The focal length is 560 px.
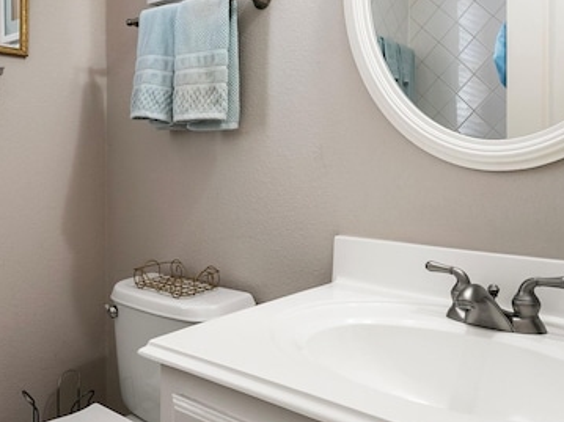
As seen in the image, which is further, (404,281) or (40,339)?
(40,339)

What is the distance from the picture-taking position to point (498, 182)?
1.04 m

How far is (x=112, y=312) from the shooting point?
1442 mm

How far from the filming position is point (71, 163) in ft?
5.59

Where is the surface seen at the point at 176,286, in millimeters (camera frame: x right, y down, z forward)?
(-270, 190, 1430)

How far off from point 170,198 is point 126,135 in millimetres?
277

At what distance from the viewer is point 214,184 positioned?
149cm

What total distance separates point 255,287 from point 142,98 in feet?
1.84

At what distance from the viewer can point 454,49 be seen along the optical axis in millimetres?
1082

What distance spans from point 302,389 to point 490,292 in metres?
0.48

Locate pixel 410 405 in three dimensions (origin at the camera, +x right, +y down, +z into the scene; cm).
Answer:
(14, 21, 64)

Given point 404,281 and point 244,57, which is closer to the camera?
point 404,281

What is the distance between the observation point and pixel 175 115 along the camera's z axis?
138 cm

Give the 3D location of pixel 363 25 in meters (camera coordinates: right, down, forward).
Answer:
(0.17, -0.39, 1.17)

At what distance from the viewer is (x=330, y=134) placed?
125cm

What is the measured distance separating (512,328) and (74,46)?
144 centimetres

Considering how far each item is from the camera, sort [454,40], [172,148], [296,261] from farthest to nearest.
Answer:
[172,148]
[296,261]
[454,40]

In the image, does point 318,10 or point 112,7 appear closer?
point 318,10

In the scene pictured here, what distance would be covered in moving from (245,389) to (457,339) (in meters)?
0.40

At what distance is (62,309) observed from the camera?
67.5 inches

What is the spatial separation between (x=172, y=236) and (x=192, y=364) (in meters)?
0.87

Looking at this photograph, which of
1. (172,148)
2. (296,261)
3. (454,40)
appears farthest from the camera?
(172,148)

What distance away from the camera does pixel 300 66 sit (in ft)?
4.24
